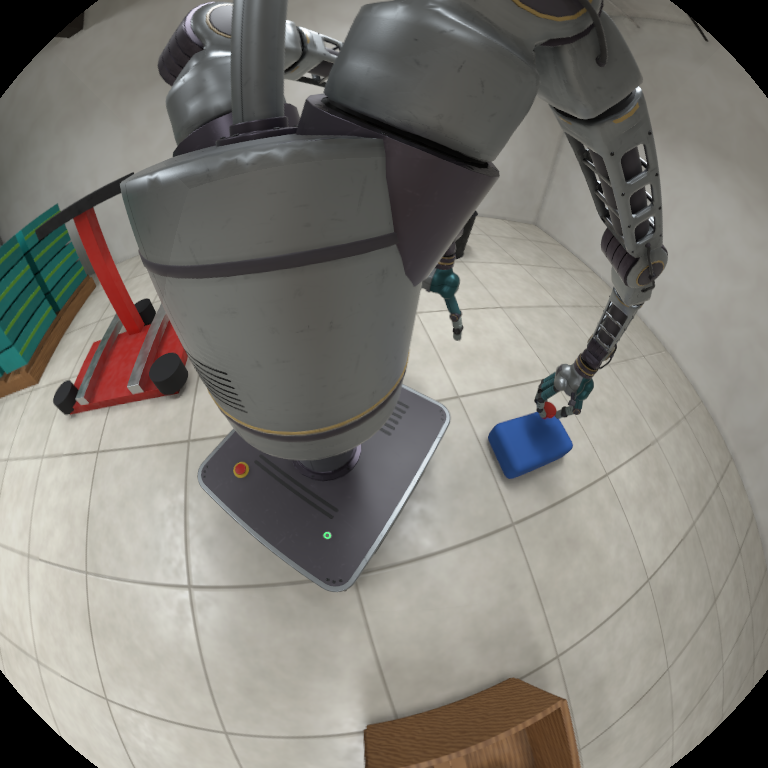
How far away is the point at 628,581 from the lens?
2.329 feet

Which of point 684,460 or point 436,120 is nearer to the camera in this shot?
point 436,120

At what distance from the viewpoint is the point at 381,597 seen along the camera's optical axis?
0.75 meters

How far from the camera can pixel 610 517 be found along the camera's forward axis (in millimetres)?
907

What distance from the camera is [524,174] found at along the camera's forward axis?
8.311ft

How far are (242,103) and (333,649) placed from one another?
3.870 feet

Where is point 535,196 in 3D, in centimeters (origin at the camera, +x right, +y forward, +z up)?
(194.0, 279.3, 240.1)

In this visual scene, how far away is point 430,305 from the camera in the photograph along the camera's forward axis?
1668mm

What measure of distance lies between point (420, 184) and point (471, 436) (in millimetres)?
1092

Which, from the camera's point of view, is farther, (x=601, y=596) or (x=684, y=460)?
(x=684, y=460)

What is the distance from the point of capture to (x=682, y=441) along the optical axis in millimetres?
1159

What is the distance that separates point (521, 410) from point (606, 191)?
1126 millimetres

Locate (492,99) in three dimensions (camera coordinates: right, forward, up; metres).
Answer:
(0.071, 0.112, 0.185)

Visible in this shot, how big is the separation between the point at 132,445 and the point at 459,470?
1.45 metres

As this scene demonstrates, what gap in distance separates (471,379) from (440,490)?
1.878 ft

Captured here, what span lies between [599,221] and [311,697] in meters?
4.11

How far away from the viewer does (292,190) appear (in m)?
0.14

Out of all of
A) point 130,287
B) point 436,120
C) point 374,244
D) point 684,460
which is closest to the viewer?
point 436,120

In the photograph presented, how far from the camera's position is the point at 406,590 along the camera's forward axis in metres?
0.77

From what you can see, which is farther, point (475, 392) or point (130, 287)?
point (130, 287)

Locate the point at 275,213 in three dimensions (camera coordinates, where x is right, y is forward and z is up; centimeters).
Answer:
(-6.7, 14.8, 10.5)

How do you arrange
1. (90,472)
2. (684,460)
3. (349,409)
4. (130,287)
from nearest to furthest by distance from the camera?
(349,409), (90,472), (684,460), (130,287)

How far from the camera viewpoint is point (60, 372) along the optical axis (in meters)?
1.13
